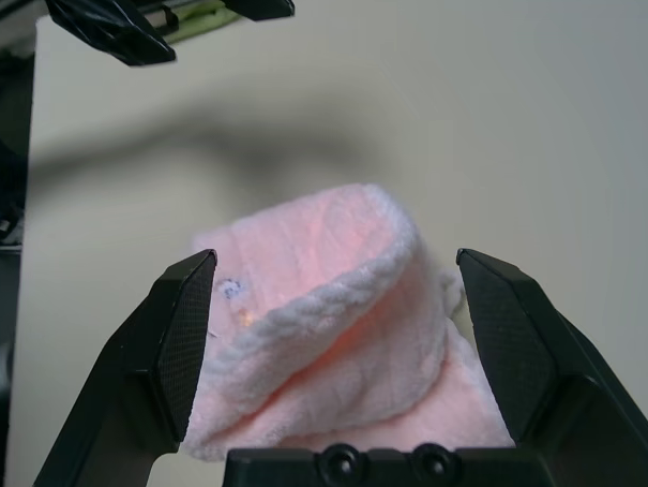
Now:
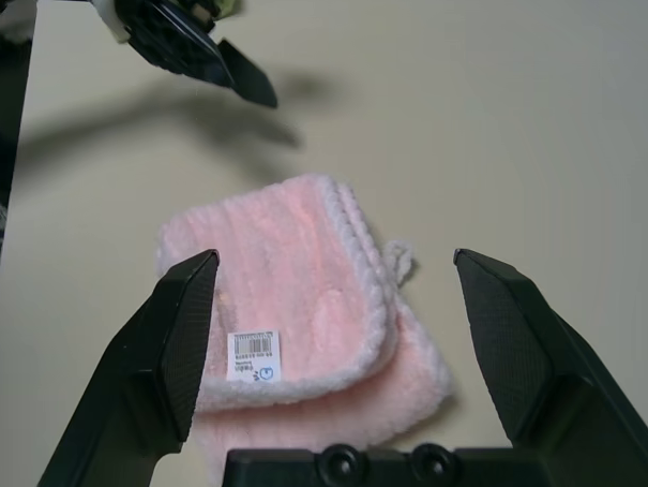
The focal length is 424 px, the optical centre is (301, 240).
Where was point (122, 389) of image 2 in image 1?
on the gripper
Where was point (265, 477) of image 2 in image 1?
on the gripper
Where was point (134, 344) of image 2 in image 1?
on the gripper
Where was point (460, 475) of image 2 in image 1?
on the gripper
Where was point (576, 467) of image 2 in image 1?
on the gripper
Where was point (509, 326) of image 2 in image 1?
on the gripper
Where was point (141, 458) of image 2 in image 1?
on the gripper
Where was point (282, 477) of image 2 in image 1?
on the gripper
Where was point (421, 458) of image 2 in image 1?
on the gripper
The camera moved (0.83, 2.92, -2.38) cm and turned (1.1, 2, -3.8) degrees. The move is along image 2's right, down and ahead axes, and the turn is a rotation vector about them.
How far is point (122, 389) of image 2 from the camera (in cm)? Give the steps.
Match in image 1: it moves with the camera, so can't triangulate
Depth by eye ≈ 7.6 cm
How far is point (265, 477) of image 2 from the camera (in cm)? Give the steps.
Match in image 1: it moves with the camera, so can't triangulate
Depth by eye ≈ 6.1 cm
